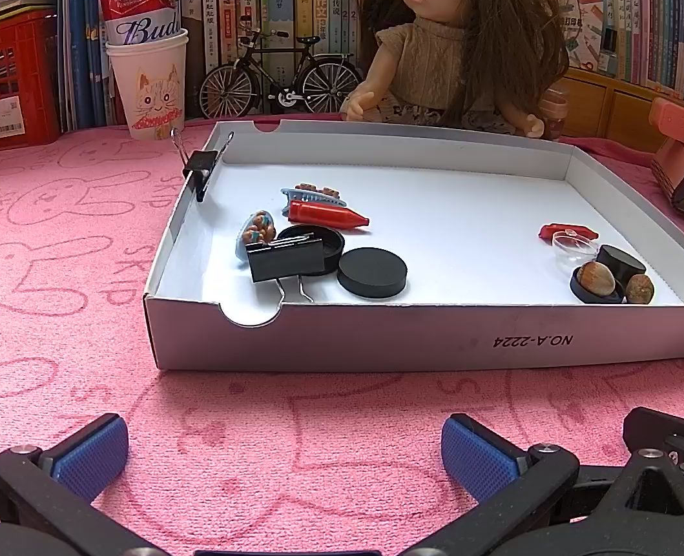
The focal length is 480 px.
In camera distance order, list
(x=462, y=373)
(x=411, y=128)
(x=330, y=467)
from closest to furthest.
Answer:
1. (x=330, y=467)
2. (x=462, y=373)
3. (x=411, y=128)

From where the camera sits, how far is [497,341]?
7.11 inches

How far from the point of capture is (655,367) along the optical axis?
201mm

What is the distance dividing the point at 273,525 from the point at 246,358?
6.4cm

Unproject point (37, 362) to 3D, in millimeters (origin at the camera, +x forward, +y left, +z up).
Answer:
(171, 127, -35)

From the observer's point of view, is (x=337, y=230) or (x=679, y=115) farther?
(x=679, y=115)

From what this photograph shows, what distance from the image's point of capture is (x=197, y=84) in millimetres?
472

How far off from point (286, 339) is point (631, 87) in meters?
0.564

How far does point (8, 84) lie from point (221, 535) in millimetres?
493

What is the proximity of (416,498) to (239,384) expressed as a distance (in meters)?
0.078

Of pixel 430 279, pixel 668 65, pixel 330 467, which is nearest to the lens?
pixel 330 467

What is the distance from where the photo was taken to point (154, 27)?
1.165 ft

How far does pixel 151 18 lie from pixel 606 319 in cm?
40.1

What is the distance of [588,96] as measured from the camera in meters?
0.493

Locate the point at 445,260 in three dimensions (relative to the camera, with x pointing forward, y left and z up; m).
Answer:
(0.260, -0.057, 0.010)

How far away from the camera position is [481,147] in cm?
37.3

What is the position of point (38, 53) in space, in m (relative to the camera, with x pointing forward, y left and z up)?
(0.376, 0.296, 0.233)

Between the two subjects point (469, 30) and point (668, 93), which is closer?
point (469, 30)

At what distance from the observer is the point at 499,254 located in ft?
0.892

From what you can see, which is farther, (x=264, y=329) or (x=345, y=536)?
(x=264, y=329)

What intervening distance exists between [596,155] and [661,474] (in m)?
0.521

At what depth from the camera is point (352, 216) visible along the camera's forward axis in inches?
10.67

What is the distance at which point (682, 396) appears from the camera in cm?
18.6
